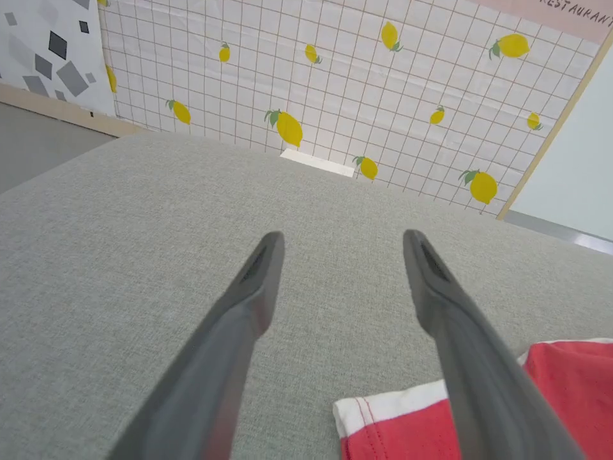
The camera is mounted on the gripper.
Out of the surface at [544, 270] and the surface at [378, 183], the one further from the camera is the surface at [378, 183].
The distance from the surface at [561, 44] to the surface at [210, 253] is eighty-seven centimetres.
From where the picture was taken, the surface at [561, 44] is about sixty-three centimetres away.
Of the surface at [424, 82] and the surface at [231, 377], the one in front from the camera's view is the surface at [231, 377].
